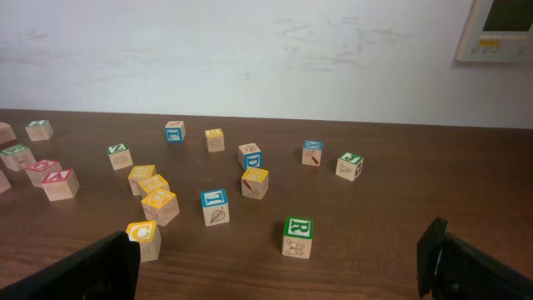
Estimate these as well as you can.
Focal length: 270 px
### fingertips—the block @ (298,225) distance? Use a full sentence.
Measured at the fingertips, my distance to the block @ (298,225) is 20.9 cm.

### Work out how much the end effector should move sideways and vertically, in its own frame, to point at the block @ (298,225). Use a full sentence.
The in-plane displacement from the gripper axis to the block @ (298,225) amounts to 3.6 cm right and 12.7 cm down.

